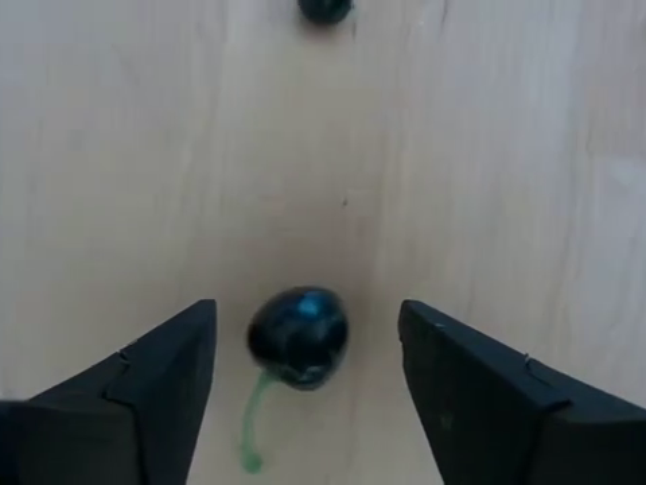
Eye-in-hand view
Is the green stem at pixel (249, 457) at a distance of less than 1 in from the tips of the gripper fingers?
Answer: No
